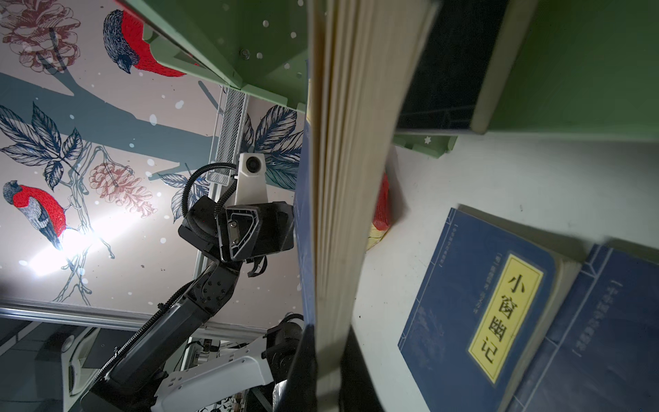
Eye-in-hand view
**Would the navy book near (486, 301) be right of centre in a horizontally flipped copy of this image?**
no

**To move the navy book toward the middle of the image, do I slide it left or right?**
left

